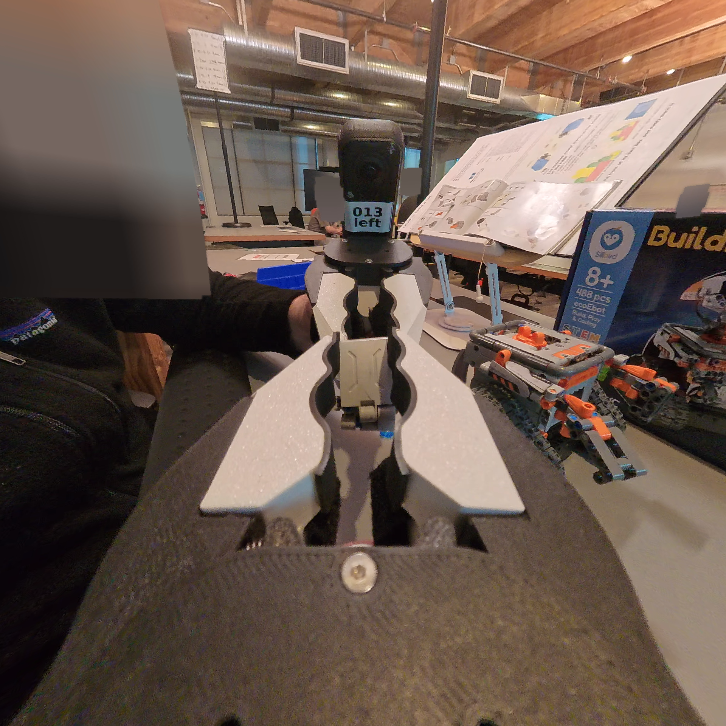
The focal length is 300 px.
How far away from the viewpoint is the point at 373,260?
0.236m

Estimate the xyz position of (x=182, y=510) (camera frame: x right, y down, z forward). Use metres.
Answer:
(-0.037, 0.030, 0.062)

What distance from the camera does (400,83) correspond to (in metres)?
4.370

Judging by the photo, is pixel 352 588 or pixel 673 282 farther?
pixel 673 282

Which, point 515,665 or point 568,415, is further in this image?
point 568,415

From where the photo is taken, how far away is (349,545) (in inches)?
8.83

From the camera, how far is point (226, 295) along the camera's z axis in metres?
0.397

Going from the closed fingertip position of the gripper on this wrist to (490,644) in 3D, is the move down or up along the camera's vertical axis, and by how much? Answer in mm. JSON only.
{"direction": "down", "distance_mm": 54}

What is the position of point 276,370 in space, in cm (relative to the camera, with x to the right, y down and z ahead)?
(-12.7, 1.1, 45.1)

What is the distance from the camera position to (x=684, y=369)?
0.301 meters

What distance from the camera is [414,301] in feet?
0.674

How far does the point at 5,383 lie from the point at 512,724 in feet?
1.043

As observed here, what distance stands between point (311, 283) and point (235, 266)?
127.8 centimetres

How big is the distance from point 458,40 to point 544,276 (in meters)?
3.875

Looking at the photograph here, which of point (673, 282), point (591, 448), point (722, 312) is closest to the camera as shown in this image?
point (591, 448)

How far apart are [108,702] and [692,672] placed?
275mm

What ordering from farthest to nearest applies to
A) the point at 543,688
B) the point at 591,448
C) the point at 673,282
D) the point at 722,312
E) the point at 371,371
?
the point at 673,282 > the point at 722,312 > the point at 591,448 > the point at 371,371 > the point at 543,688

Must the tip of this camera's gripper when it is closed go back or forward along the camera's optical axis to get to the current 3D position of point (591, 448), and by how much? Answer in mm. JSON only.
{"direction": "forward", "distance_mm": 40}

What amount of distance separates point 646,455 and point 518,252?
296 mm

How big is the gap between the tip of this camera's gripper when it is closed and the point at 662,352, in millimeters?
349

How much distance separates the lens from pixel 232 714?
0.037 meters

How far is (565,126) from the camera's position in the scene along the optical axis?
0.518 m

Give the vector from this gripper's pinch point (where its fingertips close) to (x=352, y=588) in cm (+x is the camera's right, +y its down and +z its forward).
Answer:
(-0.2, 5.0, -10.4)

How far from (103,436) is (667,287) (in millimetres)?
536

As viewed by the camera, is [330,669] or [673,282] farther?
[673,282]

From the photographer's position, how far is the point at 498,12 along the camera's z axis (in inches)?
142.96

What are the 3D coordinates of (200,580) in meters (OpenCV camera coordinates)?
(-0.026, 0.035, 0.048)
